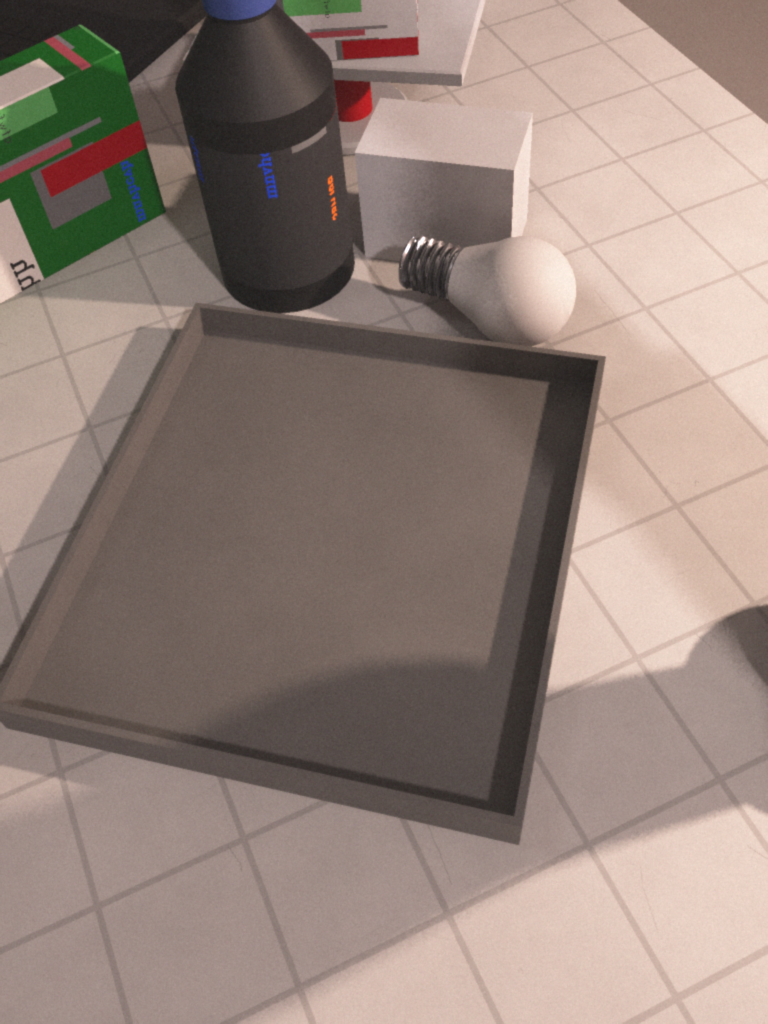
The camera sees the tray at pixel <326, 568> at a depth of 415 millimetres.
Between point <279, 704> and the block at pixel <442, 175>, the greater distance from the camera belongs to the block at pixel <442, 175>.
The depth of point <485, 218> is 489 millimetres.
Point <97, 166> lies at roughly 515 millimetres from the camera.
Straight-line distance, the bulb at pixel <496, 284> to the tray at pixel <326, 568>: 145 millimetres.
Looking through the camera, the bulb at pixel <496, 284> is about 449 millimetres away.
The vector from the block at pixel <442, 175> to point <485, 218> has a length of 30 millimetres.
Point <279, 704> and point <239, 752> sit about 23 millimetres from each other.
